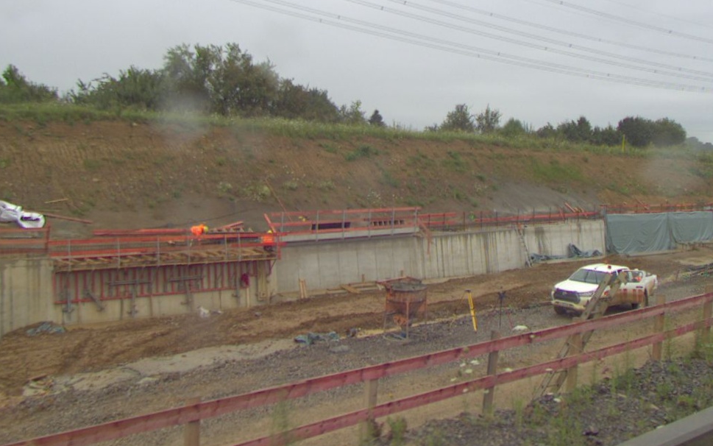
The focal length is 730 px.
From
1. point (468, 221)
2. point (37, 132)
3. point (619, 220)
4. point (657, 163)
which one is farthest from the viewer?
point (657, 163)

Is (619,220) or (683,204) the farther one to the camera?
(683,204)

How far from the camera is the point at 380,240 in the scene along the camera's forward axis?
132 ft

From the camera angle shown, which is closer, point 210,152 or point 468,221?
point 210,152

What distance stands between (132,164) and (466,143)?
28471mm

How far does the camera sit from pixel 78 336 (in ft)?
79.5

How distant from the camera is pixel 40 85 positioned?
43126 mm

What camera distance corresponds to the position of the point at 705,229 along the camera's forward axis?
6523 centimetres

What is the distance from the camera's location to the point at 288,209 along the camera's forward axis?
1574 inches

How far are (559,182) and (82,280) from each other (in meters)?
40.3

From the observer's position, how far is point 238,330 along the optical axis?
25843mm

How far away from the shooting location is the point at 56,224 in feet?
103

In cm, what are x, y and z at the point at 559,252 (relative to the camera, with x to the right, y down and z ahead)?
(1396, 194, 5053)

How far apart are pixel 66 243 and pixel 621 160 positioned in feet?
181

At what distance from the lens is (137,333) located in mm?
24846

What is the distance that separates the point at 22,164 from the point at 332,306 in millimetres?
16383

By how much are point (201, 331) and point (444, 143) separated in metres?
33.7

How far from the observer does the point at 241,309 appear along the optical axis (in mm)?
32997

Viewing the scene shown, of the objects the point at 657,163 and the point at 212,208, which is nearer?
the point at 212,208

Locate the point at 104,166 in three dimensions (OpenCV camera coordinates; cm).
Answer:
(-1271, -275, 3652)

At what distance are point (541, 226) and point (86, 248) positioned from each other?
30.1m

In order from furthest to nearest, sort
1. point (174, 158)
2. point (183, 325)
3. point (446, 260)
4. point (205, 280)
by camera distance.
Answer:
point (446, 260)
point (174, 158)
point (205, 280)
point (183, 325)

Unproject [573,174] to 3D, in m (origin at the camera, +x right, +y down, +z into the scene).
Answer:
(18.11, -3.87, 61.08)
